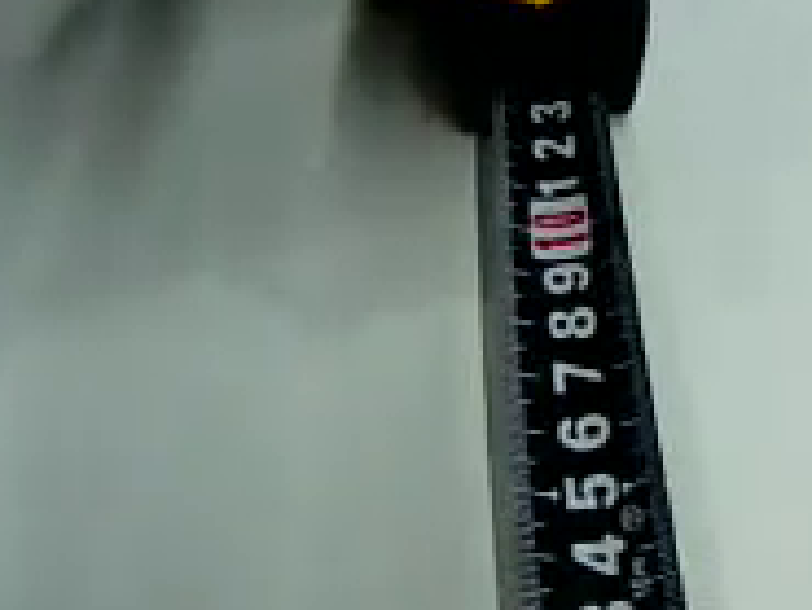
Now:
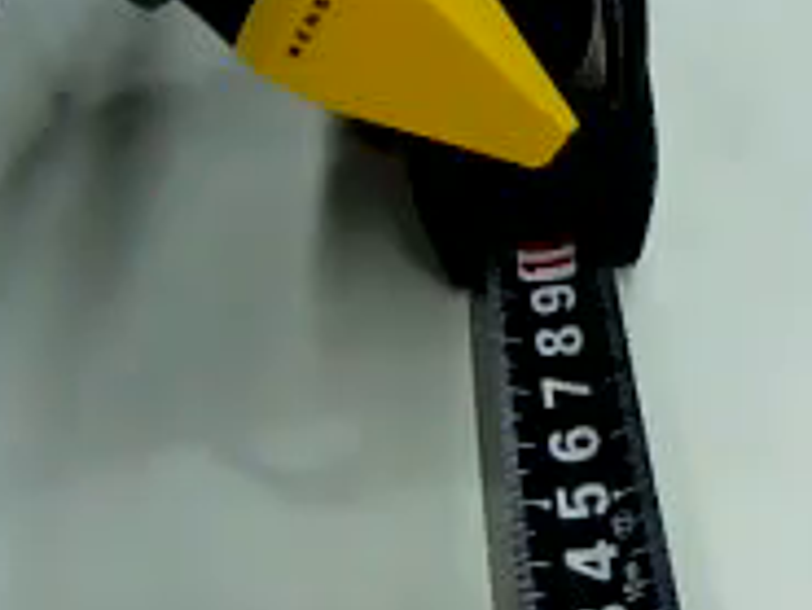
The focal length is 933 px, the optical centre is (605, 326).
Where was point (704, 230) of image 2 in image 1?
[698, 93]
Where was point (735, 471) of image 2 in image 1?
[717, 299]
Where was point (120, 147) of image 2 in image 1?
[155, 19]
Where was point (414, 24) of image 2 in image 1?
out of view
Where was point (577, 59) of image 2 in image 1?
out of view
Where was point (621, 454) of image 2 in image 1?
[611, 267]
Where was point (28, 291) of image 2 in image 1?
[64, 147]
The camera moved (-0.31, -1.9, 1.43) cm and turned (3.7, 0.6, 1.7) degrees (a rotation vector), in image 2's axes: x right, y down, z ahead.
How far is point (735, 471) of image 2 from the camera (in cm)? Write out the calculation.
In image 1: (717, 299)
Lens distortion: small
Corrected for the turn = (717, 299) rotated by (-3.7, -0.6, -1.7) degrees = (707, 356)
Shift in y = 356 - 471 = -115 px
Pixels from centre = 356 - 326 = 30 px
Depth = (focal length * move down - pixels from centre * move ahead) / shift = (933 * (-1.9) - 30 * 1.43) / (-115) = (-1772.7 - 42.9) / (-115) = -1815.6 / (-115) = 15.8 cm
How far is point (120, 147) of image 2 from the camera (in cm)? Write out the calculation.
In image 1: (155, 19)
Lens distortion: too large to triangulate
Estimated depth ≈ 21.1 cm
